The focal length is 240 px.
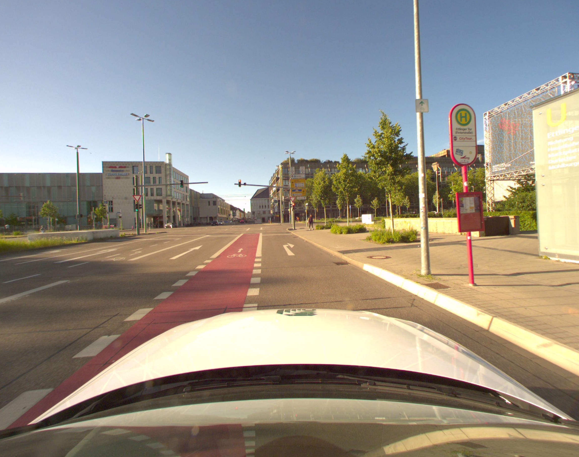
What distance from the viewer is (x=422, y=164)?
5.30 m

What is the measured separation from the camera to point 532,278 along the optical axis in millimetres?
5068

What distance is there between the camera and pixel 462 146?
454cm

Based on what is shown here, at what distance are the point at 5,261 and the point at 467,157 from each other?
16.1m

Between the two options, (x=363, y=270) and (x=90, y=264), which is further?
(x=90, y=264)

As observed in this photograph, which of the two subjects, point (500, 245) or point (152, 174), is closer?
point (500, 245)

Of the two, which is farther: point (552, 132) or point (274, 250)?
point (274, 250)

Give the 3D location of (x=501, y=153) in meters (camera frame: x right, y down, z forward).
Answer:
(15.33, -5.38, 16.99)

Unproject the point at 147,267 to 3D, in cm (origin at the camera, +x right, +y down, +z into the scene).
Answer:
(-474, 128, 824)

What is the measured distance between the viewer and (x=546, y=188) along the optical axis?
638 cm

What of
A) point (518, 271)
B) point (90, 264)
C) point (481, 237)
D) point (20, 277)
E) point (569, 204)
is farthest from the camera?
point (481, 237)

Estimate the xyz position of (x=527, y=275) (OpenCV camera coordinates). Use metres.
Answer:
(5.14, 0.99, 5.19)

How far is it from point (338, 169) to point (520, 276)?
15563 millimetres

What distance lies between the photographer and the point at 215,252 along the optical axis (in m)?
11.4

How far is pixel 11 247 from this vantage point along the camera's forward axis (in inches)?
484

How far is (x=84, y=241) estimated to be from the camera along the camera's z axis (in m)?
17.5

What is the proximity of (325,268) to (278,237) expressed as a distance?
40.8ft

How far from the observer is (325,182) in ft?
86.8

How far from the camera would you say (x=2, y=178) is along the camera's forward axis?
228ft

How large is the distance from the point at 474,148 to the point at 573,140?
3.68 meters

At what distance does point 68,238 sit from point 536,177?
82.4 ft

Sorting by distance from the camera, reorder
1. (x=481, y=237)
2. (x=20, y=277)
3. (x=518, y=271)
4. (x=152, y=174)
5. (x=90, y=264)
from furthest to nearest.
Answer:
(x=152, y=174) → (x=481, y=237) → (x=90, y=264) → (x=20, y=277) → (x=518, y=271)

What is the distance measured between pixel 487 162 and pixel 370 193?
2440 inches
